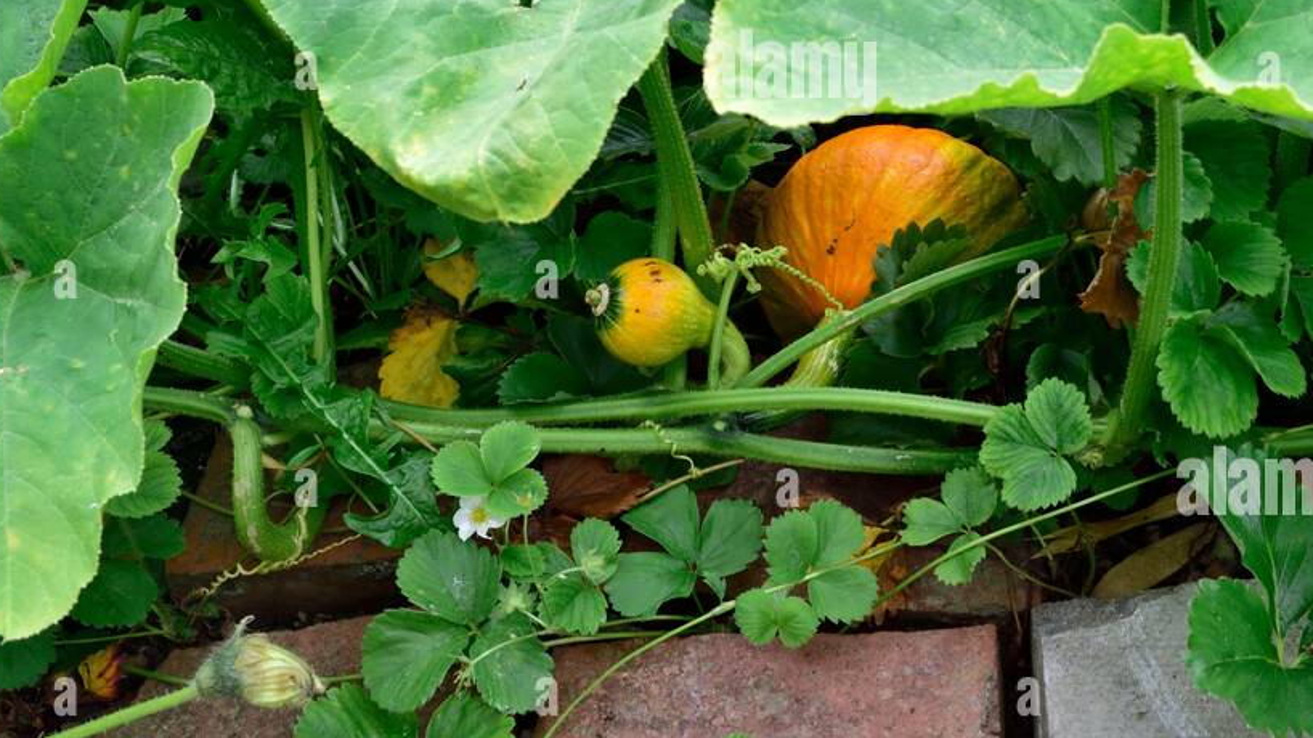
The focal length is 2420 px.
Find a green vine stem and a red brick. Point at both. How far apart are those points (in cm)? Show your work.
Green vine stem: at (707, 408), depth ≈ 106.6 cm
Red brick: at (784, 703), depth ≈ 102.4 cm
Offset in the image plane ≈ 12.5 cm
Depth offset = 106.6 - 102.4 = 4.2 cm
Distance = √(offset in the image plane² + depth offset²) = √(12.5² + 4.2²) = 13.2 cm
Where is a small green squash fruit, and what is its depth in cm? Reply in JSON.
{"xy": [658, 318], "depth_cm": 106.4}
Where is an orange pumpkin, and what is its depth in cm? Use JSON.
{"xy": [873, 212], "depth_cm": 113.8}
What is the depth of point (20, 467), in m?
0.898
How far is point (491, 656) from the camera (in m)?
1.001
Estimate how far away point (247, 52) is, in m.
1.095
